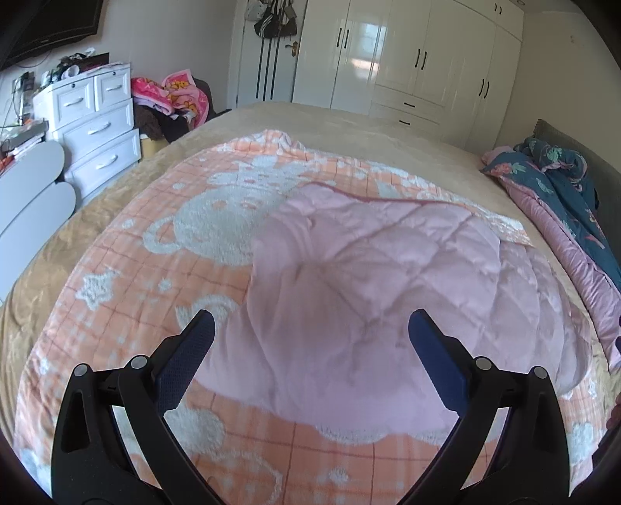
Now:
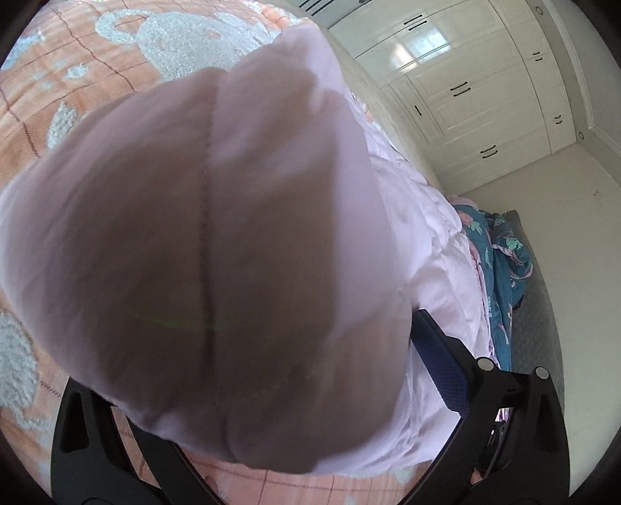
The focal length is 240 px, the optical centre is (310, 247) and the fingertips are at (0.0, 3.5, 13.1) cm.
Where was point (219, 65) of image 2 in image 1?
[240, 226]
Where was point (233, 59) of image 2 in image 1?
[244, 214]
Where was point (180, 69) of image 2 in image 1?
[221, 248]
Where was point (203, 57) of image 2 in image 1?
[227, 229]
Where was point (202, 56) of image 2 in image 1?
[226, 228]
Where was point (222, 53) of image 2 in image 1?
[235, 215]
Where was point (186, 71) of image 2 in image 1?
[226, 247]
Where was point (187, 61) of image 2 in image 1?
[220, 239]
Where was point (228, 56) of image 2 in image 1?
[241, 214]
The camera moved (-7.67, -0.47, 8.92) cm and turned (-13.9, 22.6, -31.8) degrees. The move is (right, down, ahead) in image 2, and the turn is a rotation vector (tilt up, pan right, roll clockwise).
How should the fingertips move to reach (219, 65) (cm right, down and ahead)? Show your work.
Same point in image 1: (240, 226)
Lens distortion: too large to triangulate
Estimated depth: about 17.6 cm
Right of the camera: about -9.2 cm
Down from the camera: about -18.3 cm
Offset = (right, down, depth) - fingertips = (-9.2, -18.3, 17.6) - (0.0, 3.5, 13.1) = (-9.2, -21.8, 4.5) cm
Would closing now pinch that exact spot? no
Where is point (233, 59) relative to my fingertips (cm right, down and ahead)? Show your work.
Same point in image 1: (244, 214)
Lens distortion: too large to triangulate
Estimated depth: about 19.4 cm
Right of the camera: about -8.6 cm
Down from the camera: about -20.9 cm
Offset = (right, down, depth) - fingertips = (-8.6, -20.9, 19.4) - (0.0, 3.5, 13.1) = (-8.6, -24.4, 6.3) cm
Would closing now pinch that exact spot? no
